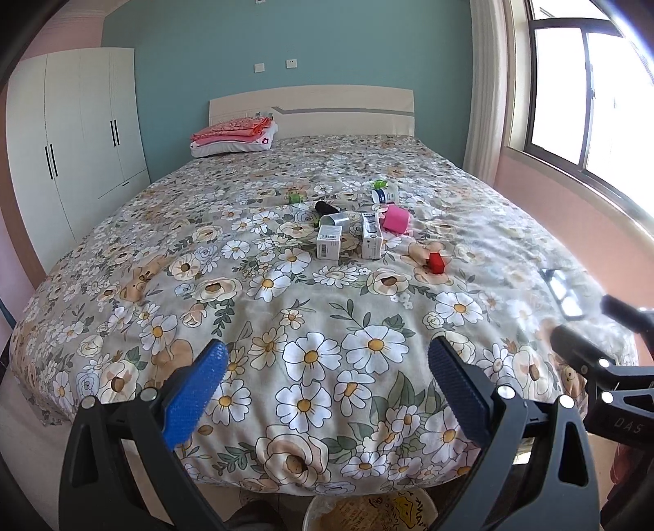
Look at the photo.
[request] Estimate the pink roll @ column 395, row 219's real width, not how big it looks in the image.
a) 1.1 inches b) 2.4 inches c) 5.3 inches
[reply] b
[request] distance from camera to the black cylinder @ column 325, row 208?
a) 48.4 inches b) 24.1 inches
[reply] b
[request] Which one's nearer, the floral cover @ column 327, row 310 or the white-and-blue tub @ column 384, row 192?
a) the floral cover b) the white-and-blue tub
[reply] a
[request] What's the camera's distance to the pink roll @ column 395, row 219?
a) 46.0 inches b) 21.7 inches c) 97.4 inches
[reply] b
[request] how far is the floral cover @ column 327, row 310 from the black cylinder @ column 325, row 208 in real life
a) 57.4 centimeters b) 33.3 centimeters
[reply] b
